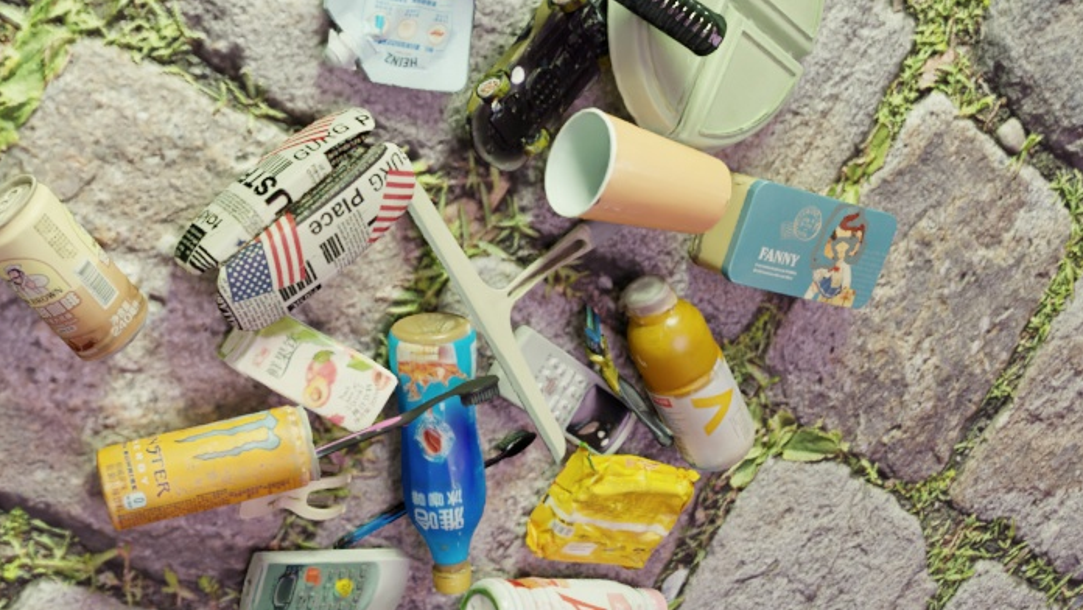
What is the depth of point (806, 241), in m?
1.142
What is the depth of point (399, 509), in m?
1.124
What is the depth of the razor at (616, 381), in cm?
115.3
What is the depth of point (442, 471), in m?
1.048
